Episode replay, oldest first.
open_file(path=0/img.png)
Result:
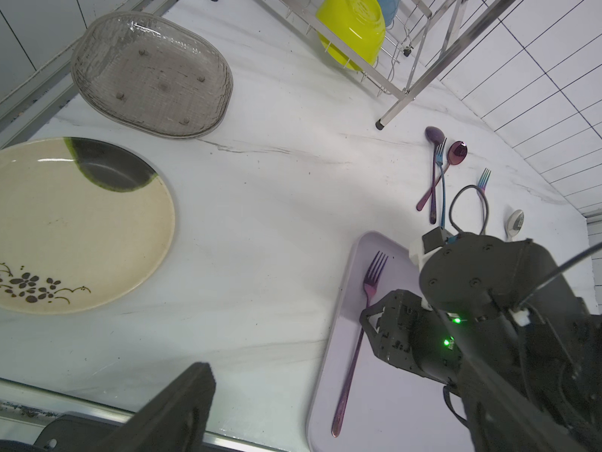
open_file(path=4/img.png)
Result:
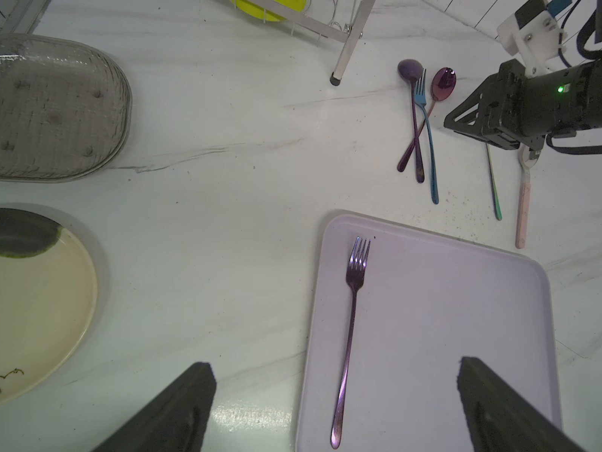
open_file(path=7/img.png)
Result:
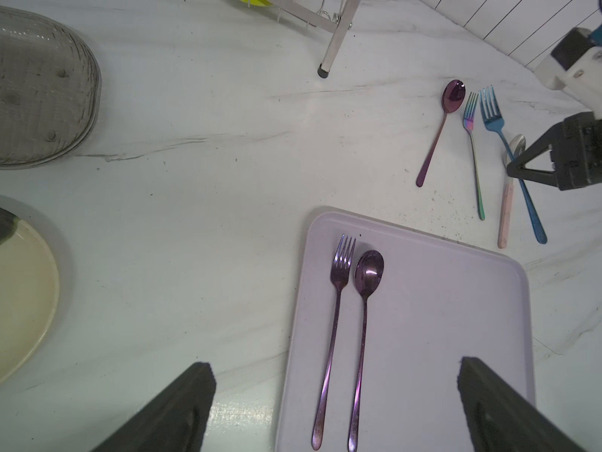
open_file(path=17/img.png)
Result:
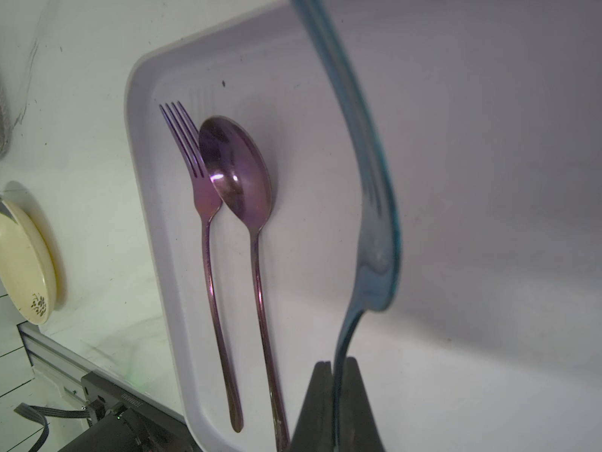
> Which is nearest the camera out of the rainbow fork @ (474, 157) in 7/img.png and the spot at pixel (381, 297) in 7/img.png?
The spot at pixel (381, 297) in 7/img.png.
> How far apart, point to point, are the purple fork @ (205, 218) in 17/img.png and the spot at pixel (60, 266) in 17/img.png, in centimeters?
Approximately 25.4 cm.
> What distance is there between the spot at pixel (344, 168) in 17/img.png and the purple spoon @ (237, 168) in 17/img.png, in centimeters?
About 4.7 cm apart.
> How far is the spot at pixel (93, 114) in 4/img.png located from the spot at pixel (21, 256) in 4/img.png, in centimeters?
approx 14.2 cm
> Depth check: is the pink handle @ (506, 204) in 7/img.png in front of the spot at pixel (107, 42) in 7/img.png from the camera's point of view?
No
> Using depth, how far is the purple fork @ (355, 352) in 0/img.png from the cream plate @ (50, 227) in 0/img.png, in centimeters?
I get 33.8 cm.
